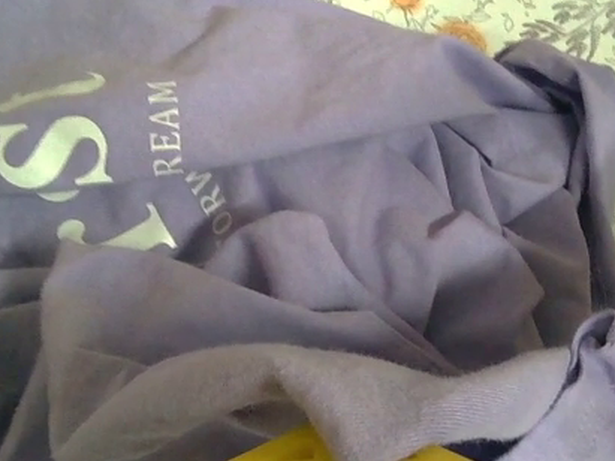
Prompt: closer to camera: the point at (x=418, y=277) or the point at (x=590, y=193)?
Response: The point at (x=418, y=277)

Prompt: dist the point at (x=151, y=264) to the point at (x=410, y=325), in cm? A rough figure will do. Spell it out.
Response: Eight centimetres

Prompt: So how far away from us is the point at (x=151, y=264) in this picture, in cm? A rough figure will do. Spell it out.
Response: Sixteen centimetres

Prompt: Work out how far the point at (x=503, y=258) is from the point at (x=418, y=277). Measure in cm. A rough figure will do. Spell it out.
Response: Three centimetres

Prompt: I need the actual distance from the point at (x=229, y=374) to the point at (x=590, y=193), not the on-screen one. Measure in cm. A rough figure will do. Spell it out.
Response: Nineteen centimetres

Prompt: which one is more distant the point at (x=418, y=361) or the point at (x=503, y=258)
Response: The point at (x=503, y=258)

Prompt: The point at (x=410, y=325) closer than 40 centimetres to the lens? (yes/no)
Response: Yes

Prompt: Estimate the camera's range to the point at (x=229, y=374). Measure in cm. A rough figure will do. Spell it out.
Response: Ten centimetres

